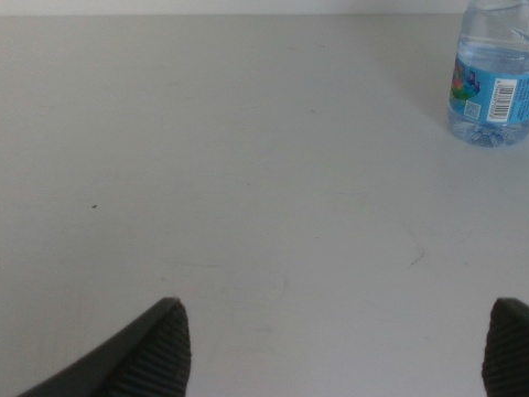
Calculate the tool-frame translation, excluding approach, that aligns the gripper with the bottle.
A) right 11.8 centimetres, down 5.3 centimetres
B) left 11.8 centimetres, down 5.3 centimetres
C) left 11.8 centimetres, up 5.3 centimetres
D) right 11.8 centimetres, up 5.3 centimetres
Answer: D
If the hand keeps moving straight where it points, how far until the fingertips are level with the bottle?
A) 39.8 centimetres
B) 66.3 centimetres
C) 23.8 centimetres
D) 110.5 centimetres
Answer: C
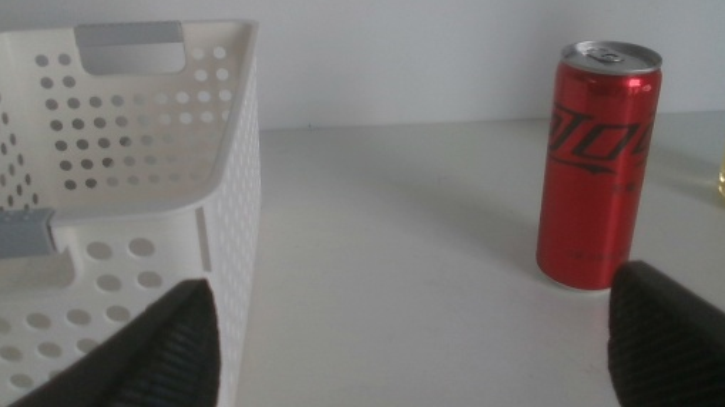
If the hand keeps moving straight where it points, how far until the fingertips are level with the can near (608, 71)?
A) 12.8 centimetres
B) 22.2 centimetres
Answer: B
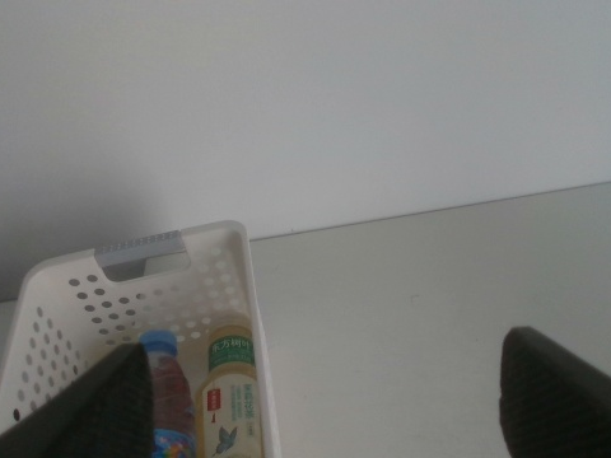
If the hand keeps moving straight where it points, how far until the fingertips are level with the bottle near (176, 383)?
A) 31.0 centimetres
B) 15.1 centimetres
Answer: A
